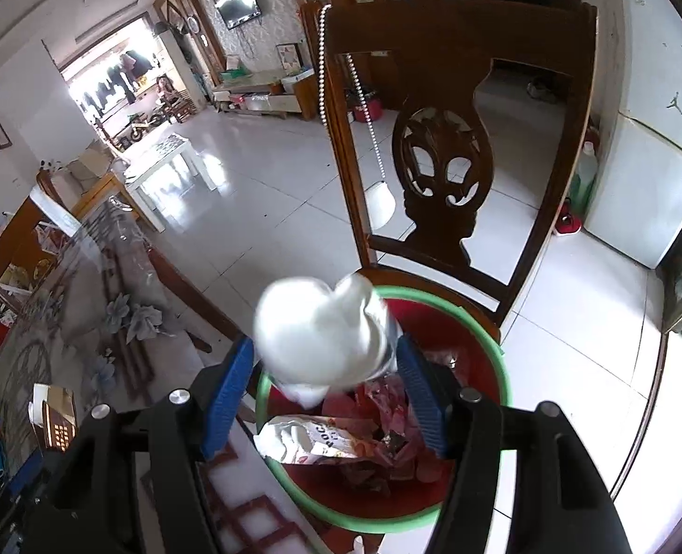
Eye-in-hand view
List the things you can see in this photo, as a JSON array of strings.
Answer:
["gripper jaws with blue pads", "crumpled white tissue", "red basin with a green rim", "discarded wrappers", "carved wooden chair", "string of white beads", "table with a floral cover", "small white table", "wall-mounted screen", "white refrigerator", "tiled floor"]
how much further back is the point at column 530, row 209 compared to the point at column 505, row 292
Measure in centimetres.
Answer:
About 68.6 centimetres
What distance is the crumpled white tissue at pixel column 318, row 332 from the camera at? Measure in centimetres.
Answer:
About 9.7 centimetres
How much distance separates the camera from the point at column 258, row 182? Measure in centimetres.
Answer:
About 178.5 centimetres
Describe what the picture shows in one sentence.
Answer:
A gripper with blue pads holds a blurry, crumpled white tissue over a red, green-rimmed container of discarded wrappers on a wooden chair, in a home with a white tiled floor.
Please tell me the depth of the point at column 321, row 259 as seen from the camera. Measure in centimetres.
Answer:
About 125.3 centimetres
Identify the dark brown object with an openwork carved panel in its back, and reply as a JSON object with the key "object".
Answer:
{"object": "wooden chair"}
